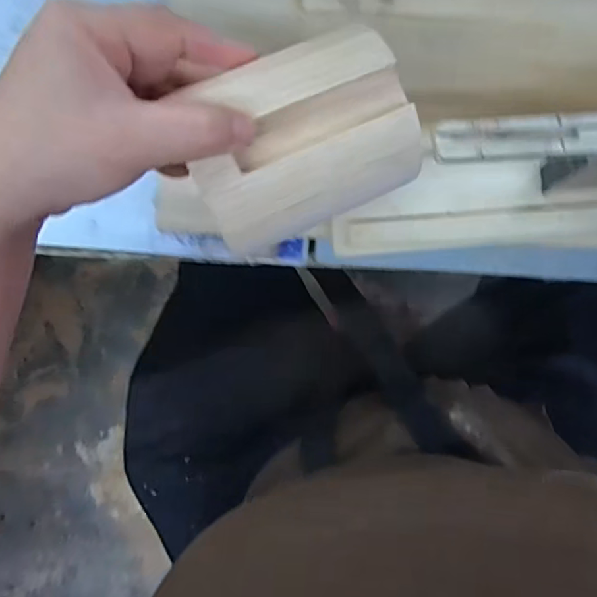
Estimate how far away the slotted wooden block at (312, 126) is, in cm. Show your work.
Endpoints: (188, 188), (407, 99)
True span ≈ 10.4 cm
Span in the image = √((407 - 188)² + (188 - 99)²) = 236 px
Focal length ≈ 520 px
Distance from the camera = focal length · true span / span in the image = 520 · 10.4 / 236 = 22.9 cm
